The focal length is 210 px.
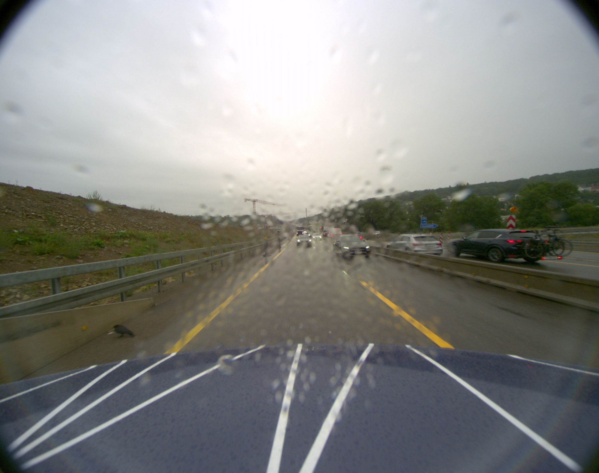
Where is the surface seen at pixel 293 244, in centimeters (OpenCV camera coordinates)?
(-101, 90, 3112)

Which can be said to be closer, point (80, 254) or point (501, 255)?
point (80, 254)

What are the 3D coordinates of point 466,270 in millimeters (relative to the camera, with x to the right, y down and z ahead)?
(5281, 1000, 6680)

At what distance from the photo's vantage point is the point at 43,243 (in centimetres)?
797

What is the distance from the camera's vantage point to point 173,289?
7.42 m

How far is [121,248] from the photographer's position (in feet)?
37.0

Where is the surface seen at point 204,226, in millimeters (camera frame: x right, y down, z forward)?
(-13228, -1740, 28823)

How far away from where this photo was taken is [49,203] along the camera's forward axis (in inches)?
447

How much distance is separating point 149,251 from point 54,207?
504 centimetres

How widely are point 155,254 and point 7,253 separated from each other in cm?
485

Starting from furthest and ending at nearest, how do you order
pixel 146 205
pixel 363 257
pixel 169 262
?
pixel 146 205, pixel 363 257, pixel 169 262

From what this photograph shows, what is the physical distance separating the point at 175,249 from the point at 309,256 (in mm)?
9504

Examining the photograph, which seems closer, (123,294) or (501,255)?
(123,294)

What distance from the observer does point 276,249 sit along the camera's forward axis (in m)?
24.5

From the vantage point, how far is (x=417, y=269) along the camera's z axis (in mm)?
9394

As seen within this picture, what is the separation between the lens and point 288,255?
56.4 ft

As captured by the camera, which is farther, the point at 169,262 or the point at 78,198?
the point at 78,198

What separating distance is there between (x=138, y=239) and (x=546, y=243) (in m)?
20.4

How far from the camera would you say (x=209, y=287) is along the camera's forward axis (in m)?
7.23

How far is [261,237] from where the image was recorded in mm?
53286

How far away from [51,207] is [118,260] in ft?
17.3

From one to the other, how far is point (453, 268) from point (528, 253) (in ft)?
14.8

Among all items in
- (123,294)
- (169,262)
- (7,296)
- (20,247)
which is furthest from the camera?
(20,247)
